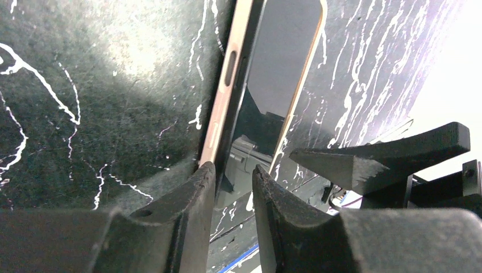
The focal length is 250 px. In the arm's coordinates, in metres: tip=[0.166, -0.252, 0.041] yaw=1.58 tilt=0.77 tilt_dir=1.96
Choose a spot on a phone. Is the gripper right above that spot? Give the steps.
Phone: pixel (277, 62)
Where the gripper would land: (210, 151)
Error right in the image ≈ 0.058 m
Error up in the image ≈ 0.047 m
Image right, in the arm's axes = (cos(yaw), sin(yaw)) = (cos(1.58), sin(1.58)) = (-0.009, 1.000)
Image up, in the arm's axes = (-sin(yaw), cos(yaw)) = (-1.000, -0.009)
Move = error right × image right + error up × image up = 0.058 × (-0.009, 1.000) + 0.047 × (-1.000, -0.009) = (-0.048, 0.058) m
Target = tip + move = (0.166, -0.252) + (-0.048, 0.058) = (0.118, -0.194) m
Length of the move = √((-0.048)² + 0.058²) = 0.075 m
Lined up (within 0.02 m)? 0.075 ≥ 0.02, so no
